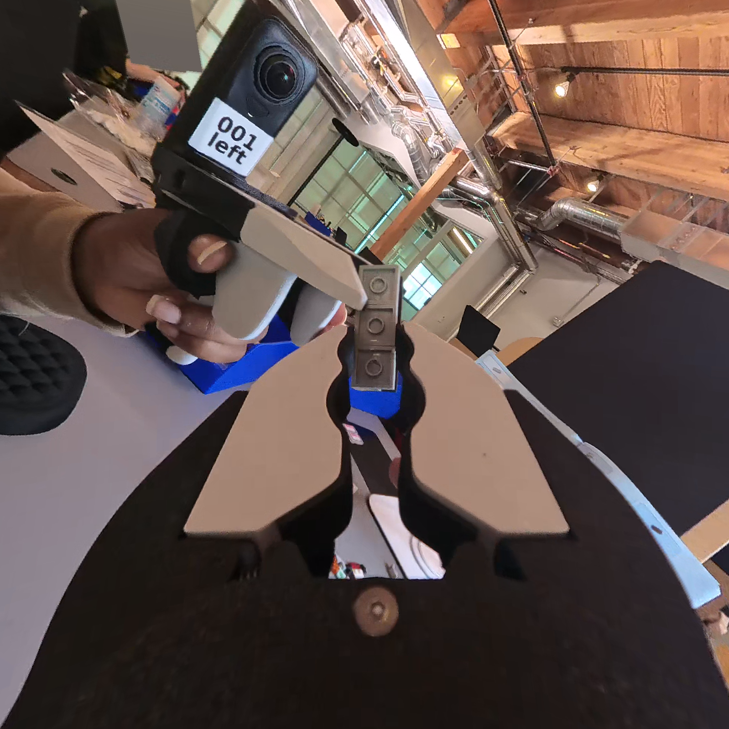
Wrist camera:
<question>Looking at this photo, what's the depth of point (x=245, y=646)? (in inches)</question>
<answer>1.9in</answer>
<question>What is the Euclidean distance between point (x=245, y=646) and point (x=692, y=20)? (in inches)</question>
<answer>123.2in</answer>
<question>Can you tell how much farther the camera is from point (x=728, y=405) than from point (x=17, y=669)? (in inches)</question>
<answer>9.4in</answer>
<question>Measured from the camera, is point (x=261, y=429) farther than point (x=472, y=116)? Reply YES or NO.</question>
<answer>NO</answer>
<question>in the picture how much farther away point (x=692, y=20) is than point (x=106, y=421)
(in inches)</question>
<answer>58.4in</answer>
<question>Estimate the true distance between point (x=472, y=116) and point (x=728, y=405). (in inches)</question>
<answer>171.0in</answer>
